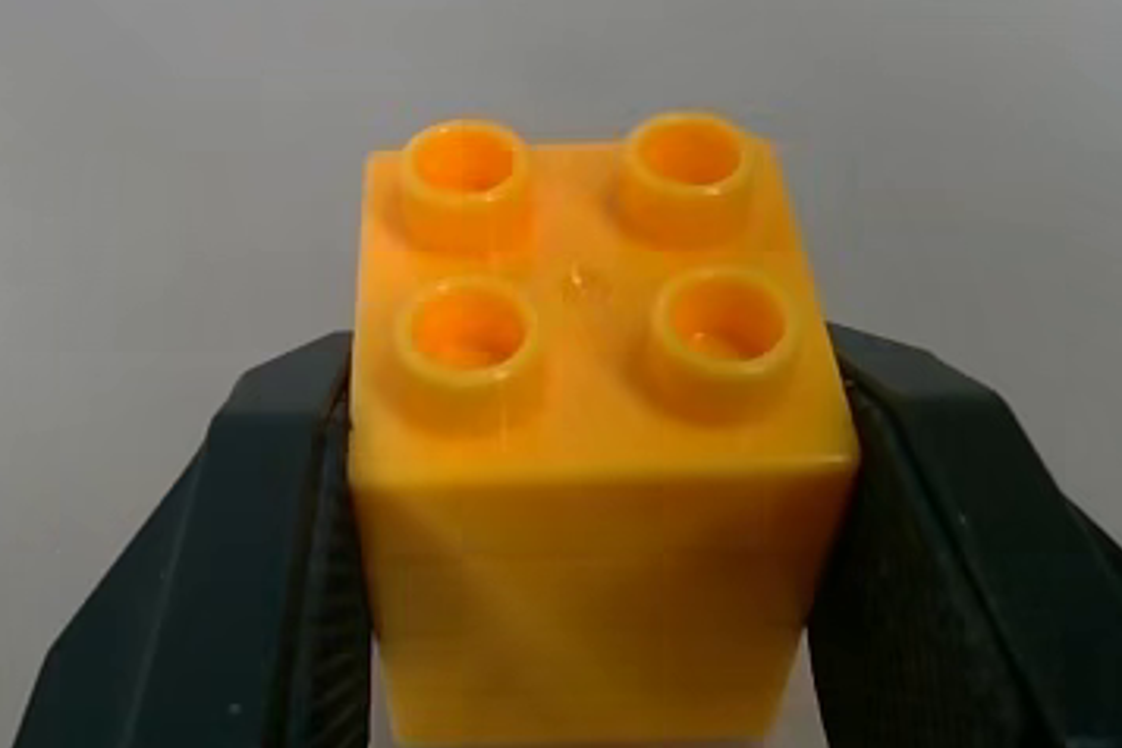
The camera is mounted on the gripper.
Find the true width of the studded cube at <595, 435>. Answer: approximately 3.1 cm
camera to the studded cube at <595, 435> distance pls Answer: approximately 7.6 cm
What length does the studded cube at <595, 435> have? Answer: approximately 4.7 cm
